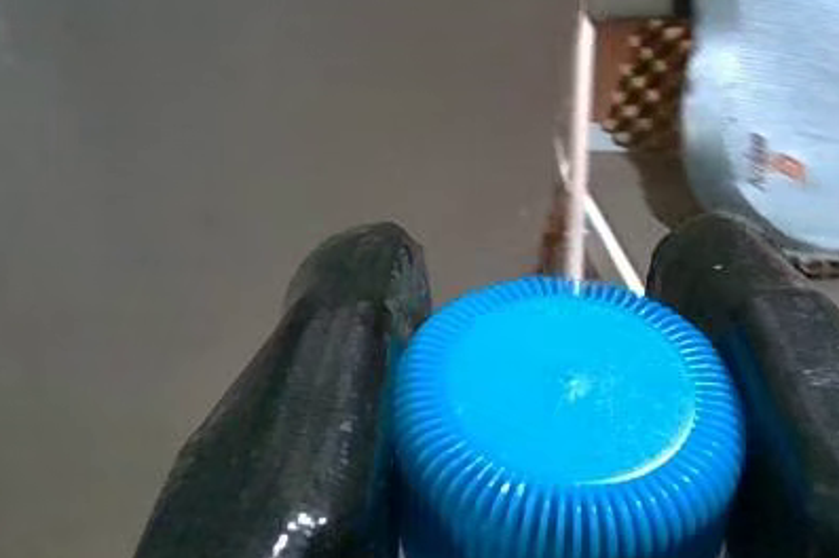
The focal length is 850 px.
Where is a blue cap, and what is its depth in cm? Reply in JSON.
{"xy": [571, 423], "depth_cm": 6.7}
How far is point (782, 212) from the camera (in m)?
0.85
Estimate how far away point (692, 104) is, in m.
0.89
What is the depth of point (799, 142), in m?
0.87
